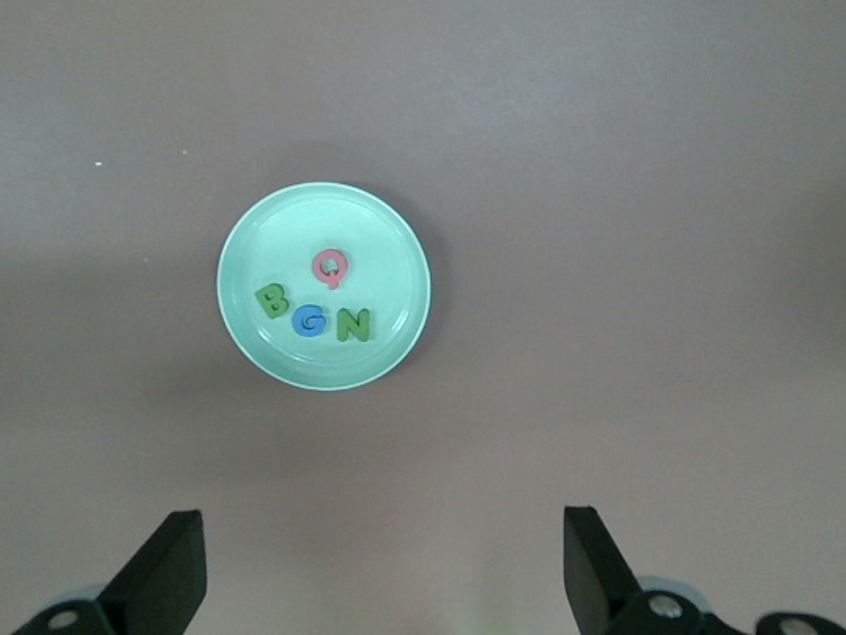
how far should the hand go to the side and up or down to be in front of the green plate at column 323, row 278
In millimeters, please.
81 to the left, then 29 up
Does the TCP fall short of the green plate after 200mm along its heading?
yes
How much more must the gripper move forward for its fingers to be level with the small green letter at column 348, row 325? In millimeters, please. Digits only.
434
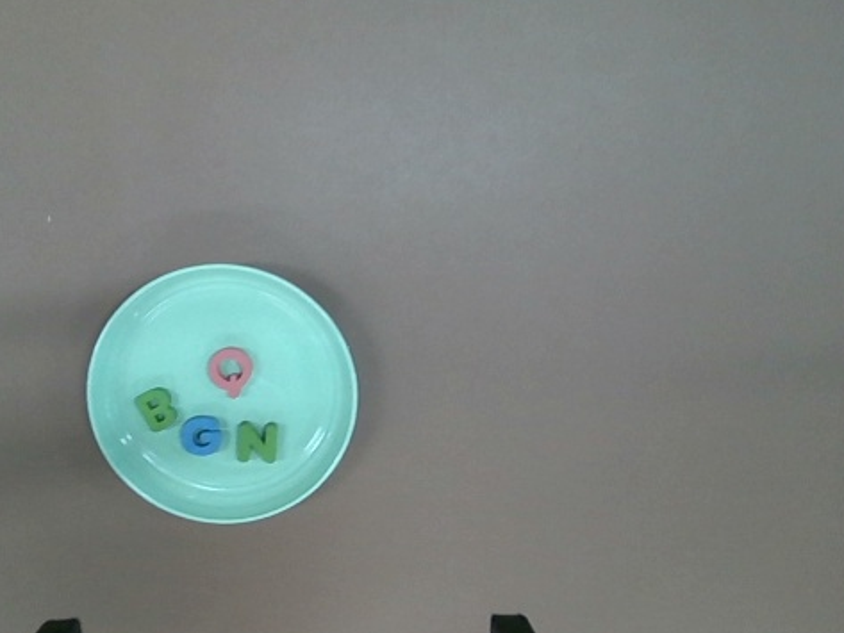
Does the TCP fall short of the small green letter at column 250, row 441 after 900mm along its heading?
no
